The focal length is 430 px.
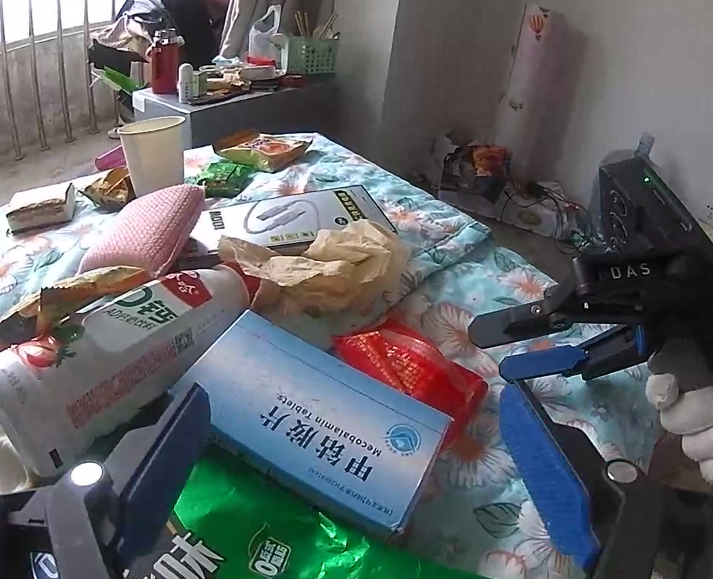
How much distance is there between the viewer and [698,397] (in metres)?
0.165

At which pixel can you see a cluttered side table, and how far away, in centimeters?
(229, 107), 101.5 centimeters

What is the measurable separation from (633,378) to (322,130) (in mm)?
1280

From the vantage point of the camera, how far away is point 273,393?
0.207 m

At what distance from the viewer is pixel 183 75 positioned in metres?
0.945

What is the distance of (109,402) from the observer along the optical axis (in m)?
0.175

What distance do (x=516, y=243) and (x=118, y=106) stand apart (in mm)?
2041

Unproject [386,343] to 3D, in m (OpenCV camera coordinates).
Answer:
(0.017, 0.032, 0.251)

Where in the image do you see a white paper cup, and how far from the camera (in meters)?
[152,154], 0.361 meters

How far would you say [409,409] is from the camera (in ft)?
0.693

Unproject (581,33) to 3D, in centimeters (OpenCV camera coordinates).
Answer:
(87.3, -98.0, 127.2)

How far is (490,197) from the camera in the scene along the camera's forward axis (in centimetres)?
139.5

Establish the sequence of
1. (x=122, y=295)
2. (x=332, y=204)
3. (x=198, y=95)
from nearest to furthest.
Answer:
(x=122, y=295), (x=332, y=204), (x=198, y=95)

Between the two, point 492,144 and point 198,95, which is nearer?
point 198,95

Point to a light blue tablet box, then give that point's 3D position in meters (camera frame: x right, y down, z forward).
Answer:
[319,419], at (-0.018, 0.063, 0.200)

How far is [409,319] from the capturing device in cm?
32.9

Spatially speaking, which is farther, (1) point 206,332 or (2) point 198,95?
(2) point 198,95

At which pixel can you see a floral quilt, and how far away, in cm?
(466, 245), 40.8 cm

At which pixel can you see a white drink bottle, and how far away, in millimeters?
[110, 363], 179 millimeters

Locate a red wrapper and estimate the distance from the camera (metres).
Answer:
(410,363), 0.240 metres

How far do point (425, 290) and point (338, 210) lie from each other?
0.337ft

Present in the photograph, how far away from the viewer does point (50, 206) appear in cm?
34.7

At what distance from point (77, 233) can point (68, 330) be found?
21.6 centimetres
